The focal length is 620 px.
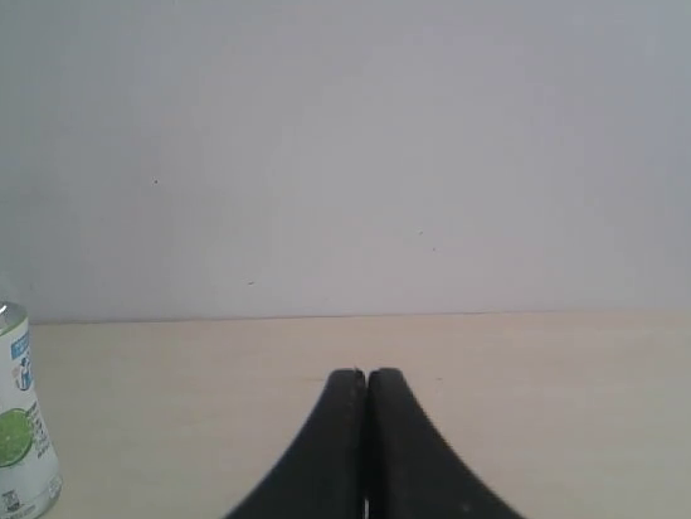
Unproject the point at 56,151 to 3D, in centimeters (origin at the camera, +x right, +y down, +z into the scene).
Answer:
(-30.6, -11.4, 66.7)

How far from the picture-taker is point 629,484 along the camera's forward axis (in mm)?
456

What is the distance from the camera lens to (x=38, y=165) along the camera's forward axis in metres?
0.674

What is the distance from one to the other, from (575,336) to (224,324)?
397 mm

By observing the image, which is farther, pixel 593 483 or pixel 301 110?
pixel 301 110

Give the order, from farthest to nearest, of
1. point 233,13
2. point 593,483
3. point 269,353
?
point 269,353 > point 233,13 > point 593,483

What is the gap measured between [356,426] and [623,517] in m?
0.410

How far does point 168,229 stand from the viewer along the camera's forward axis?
702mm

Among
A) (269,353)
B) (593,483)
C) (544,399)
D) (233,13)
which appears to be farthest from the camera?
(269,353)

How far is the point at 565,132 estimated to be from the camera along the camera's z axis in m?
0.656

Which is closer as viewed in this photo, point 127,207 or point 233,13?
point 233,13

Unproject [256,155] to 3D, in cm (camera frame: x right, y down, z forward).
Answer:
(-9.6, -11.2, 66.7)

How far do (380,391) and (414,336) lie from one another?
0.589 m

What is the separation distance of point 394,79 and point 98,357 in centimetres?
42.3

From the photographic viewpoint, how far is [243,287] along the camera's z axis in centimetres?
73.0

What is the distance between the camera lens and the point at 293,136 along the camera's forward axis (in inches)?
25.95

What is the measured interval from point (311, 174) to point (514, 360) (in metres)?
0.289

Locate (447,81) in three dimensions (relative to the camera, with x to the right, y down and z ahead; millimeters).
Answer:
(105, -184, 635)

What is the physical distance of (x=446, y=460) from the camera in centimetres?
8.4

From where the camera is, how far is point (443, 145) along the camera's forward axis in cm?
66.2

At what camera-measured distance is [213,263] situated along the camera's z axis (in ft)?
2.356

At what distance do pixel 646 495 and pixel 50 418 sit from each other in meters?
0.487

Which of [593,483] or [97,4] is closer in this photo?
[593,483]
